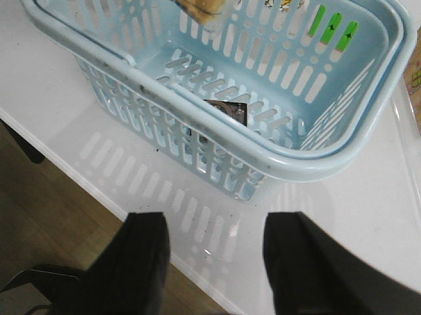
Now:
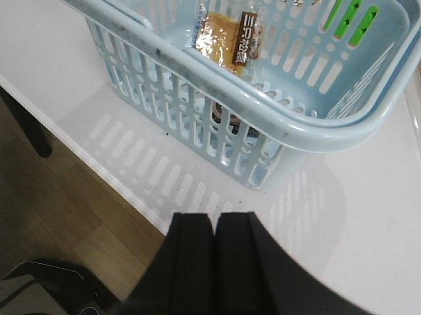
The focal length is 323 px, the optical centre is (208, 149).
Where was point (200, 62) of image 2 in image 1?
[183, 98]
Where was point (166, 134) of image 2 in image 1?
[157, 150]
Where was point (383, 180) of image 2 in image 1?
[370, 186]
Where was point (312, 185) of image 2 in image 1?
[301, 194]
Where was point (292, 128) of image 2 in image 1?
[274, 162]
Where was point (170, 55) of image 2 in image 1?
[153, 91]
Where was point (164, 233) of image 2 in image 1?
hidden
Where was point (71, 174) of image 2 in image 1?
[65, 179]
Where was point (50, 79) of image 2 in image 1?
[38, 98]
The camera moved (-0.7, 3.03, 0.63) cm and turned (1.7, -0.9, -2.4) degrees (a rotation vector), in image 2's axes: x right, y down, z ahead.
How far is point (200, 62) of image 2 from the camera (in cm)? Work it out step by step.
Same point in image 1: (183, 98)
Lens distortion: small
With the camera's turn undone = (183, 98) rotated by (-1.7, 0.9, 2.4) degrees = (190, 107)
Disparity in y = 107 - 62 = 45 px
Pixels from centre = 107 - 149 = -42 px
Depth = (focal length * move down - pixels from centre * move ahead) / disparity = (323 * 3.03 - (-42) * 0.63) / 45 = (978.69 - (-26.46)) / 45 = 1005.15 / 45 = 22.3 cm
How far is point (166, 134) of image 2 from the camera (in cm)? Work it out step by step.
Same point in image 1: (157, 150)
Lens distortion: small
With the camera's turn undone = (157, 150) rotated by (-1.7, 0.9, 2.4) degrees = (162, 158)
Disparity in y = 158 - 134 = 24 px
Pixels from centre = 158 - 149 = 9 px
Depth = (focal length * move down - pixels from centre * move ahead) / disparity = (323 * 3.03 - 9 * 0.63) / 24 = (978.69 - 5.67) / 24 = 973.02 / 24 = 40.5 cm
